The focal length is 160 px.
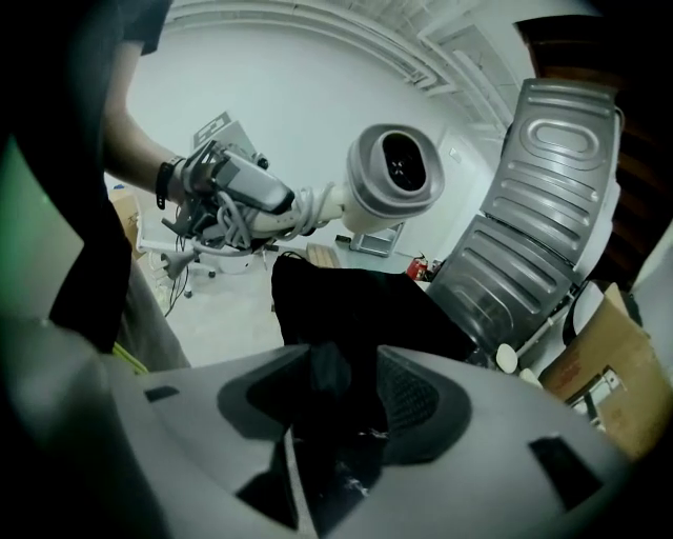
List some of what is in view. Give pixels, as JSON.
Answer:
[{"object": "black bag", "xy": [346, 299]}]

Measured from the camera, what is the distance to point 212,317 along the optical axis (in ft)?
3.054

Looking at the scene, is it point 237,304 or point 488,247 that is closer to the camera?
point 488,247

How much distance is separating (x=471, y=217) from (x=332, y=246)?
271.0 centimetres

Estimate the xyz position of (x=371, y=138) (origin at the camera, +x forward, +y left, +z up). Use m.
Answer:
(0.087, -0.020, 0.086)

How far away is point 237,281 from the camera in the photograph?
126.8 centimetres

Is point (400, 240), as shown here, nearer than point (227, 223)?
No

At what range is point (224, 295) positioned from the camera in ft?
3.643

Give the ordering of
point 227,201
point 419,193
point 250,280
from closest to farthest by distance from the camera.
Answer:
point 419,193
point 227,201
point 250,280

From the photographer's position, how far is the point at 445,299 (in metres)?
0.699

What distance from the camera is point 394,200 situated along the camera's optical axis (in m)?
0.097

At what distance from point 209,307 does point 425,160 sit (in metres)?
1.425

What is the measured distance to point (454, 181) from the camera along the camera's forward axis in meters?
1.983

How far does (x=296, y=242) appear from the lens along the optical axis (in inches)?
75.41

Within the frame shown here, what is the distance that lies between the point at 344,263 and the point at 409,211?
5.422ft

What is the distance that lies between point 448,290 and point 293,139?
184.8 cm

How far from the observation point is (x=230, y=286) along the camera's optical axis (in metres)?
1.195

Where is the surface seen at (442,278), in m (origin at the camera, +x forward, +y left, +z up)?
(0.734, -0.516, -0.057)
